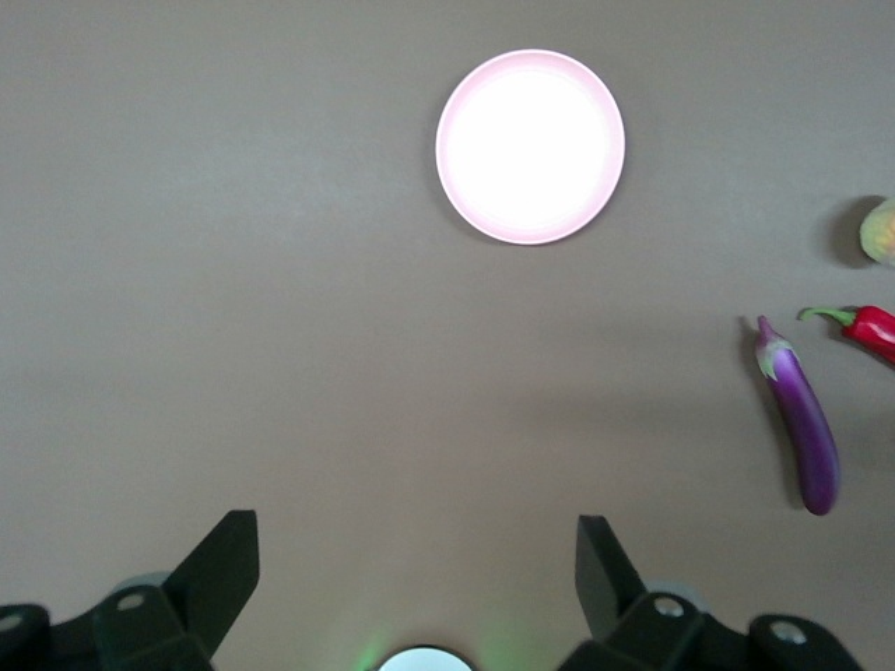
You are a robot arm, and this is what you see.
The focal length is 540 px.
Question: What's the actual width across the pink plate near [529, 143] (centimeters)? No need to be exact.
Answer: 20 cm

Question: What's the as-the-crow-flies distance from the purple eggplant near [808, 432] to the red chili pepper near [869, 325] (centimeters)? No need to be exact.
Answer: 13 cm

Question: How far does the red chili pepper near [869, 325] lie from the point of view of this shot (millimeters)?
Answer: 579 mm

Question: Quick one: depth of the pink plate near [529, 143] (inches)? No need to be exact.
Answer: 23 in

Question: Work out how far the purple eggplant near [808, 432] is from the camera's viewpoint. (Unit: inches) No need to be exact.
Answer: 23 in

